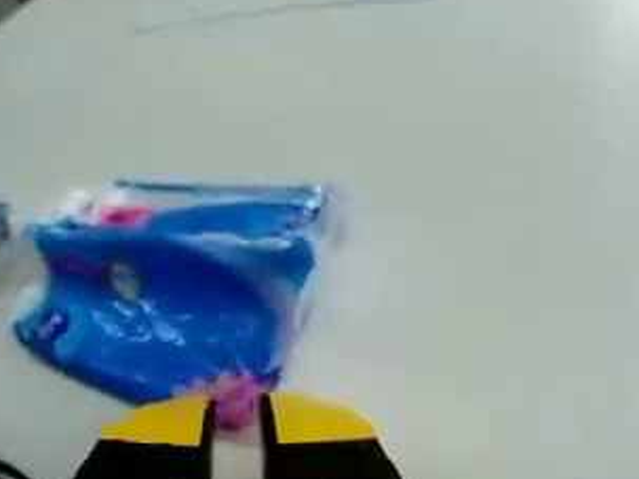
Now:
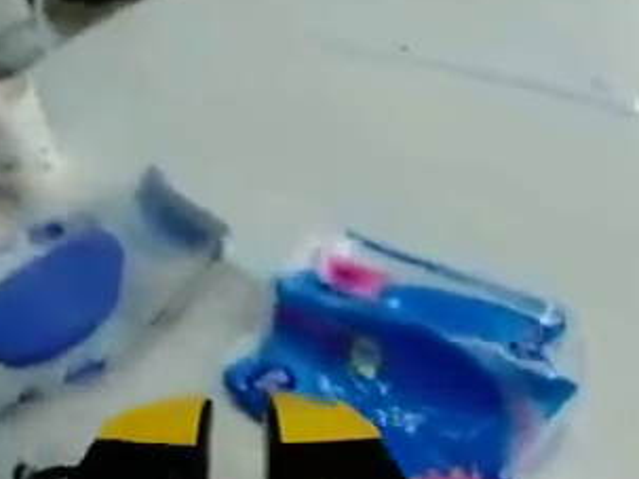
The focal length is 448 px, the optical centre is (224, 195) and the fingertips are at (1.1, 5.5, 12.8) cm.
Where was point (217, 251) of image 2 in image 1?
[4, 228]
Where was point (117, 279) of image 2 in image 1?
out of view
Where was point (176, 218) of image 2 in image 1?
out of view
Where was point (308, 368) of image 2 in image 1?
[82, 306]
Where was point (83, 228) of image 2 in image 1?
out of view
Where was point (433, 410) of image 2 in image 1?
[191, 317]
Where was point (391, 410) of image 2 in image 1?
[154, 326]
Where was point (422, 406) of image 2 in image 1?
[181, 315]
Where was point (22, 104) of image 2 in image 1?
out of view
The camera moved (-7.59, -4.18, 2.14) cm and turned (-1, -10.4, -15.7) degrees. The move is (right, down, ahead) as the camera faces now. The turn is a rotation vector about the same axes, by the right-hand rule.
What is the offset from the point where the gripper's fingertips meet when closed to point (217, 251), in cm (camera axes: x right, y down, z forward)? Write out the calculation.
Same point in image 1: (4, 228)
Lens distortion: too large to triangulate
Depth by eye: about 22.3 cm
Right of the camera = (x - centre x) * depth / focal length = (217 - 224) * 22.3 / 448 = -0.3 cm
Down from the camera = (y - centre y) * depth / focal length = (251 - 195) * 22.3 / 448 = 2.8 cm
From the fingertips = (right, down, depth) - fingertips = (-0.3, 2.8, 22.3) - (1.1, 5.5, 12.8) = (-1.4, -2.7, 9.5) cm
If I closed now, would that point be between the fingertips? no
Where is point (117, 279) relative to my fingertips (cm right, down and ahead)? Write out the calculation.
Same point in image 1: out of view, so can't triangulate
Depth by eye: about 23.9 cm
Right of the camera: about -5.9 cm
Down from the camera: about 4.7 cm
From the fingertips = (right, down, depth) - fingertips = (-5.9, 4.7, 23.9) - (1.1, 5.5, 12.8) = (-7.0, -0.8, 11.1) cm
If I closed now, would that point be between the fingertips? no
